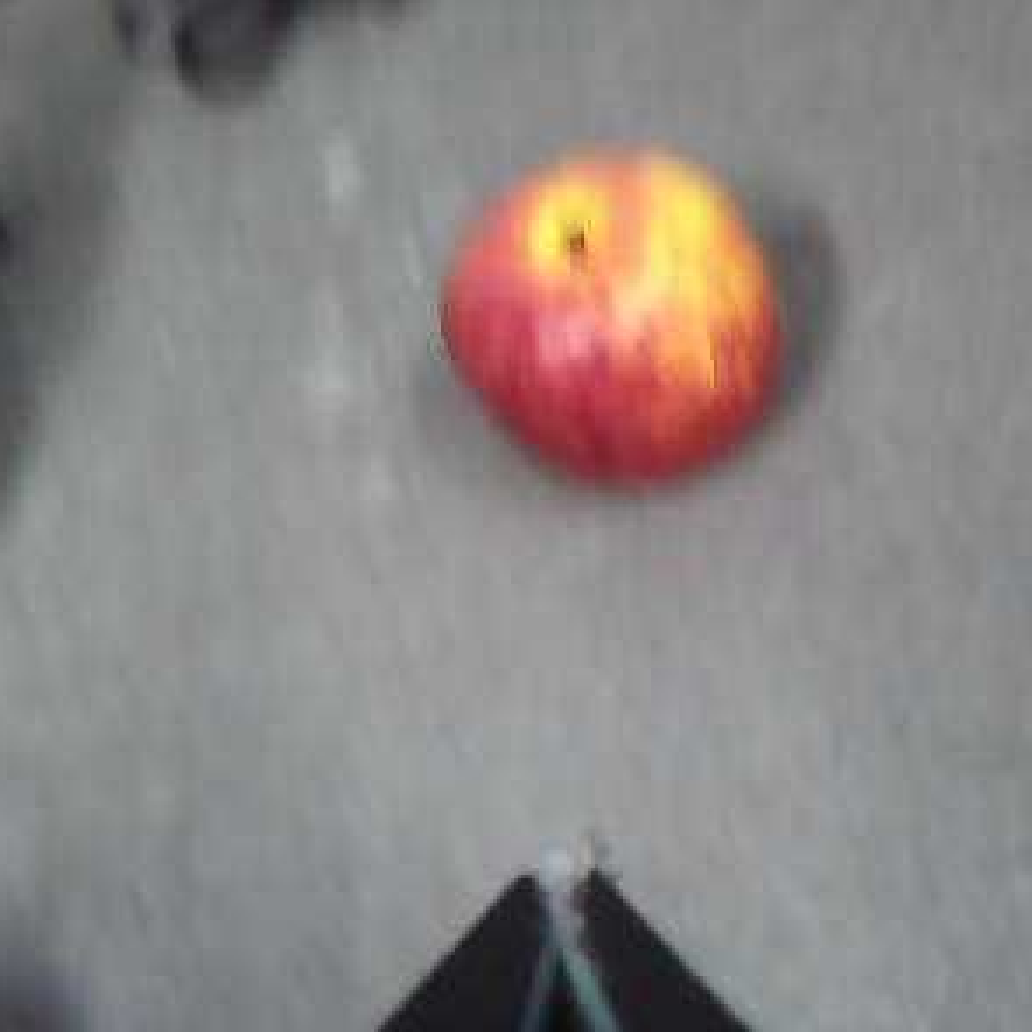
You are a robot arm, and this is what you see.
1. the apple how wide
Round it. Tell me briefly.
Maybe 7 centimetres.
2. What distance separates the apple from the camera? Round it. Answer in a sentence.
It's roughly 35 centimetres from the lens.
